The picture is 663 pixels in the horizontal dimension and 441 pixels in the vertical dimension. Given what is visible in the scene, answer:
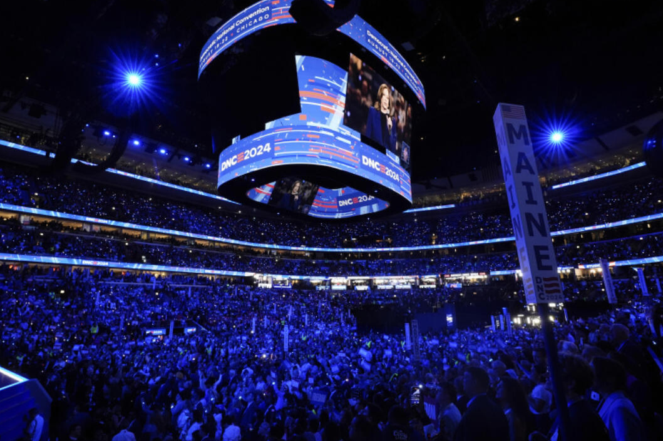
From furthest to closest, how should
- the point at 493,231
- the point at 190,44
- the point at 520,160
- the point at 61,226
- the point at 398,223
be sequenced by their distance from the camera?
the point at 398,223 > the point at 493,231 > the point at 61,226 > the point at 190,44 > the point at 520,160

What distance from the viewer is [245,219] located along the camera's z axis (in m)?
47.6

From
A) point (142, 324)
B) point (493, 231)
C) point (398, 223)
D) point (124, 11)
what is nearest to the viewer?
point (124, 11)

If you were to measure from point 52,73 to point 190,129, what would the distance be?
681 centimetres

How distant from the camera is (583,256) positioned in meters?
36.8

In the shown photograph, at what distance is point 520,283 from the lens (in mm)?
38047

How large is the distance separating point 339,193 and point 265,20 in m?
9.72

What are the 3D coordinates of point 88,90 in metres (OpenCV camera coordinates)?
(-11.77, -6.31, 15.61)

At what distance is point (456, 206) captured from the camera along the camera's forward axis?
44789 mm

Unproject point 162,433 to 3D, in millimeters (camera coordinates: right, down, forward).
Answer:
(-3303, 4139, 6533)

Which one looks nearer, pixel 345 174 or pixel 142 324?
pixel 345 174

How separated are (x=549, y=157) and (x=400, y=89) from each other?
22266 millimetres

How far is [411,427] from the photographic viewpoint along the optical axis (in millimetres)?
4275

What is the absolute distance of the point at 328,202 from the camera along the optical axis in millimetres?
17932

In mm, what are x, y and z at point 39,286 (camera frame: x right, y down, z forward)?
(-20902, 4687, 23214)

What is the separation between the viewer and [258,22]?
32.4ft

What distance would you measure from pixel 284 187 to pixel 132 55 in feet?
26.1

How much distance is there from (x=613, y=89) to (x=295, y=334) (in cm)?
2264

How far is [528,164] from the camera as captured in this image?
2909 mm

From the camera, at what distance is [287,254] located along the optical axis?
52.0 m

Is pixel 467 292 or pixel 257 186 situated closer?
pixel 257 186

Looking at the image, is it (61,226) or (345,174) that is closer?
(345,174)

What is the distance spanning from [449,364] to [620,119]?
19.9 meters
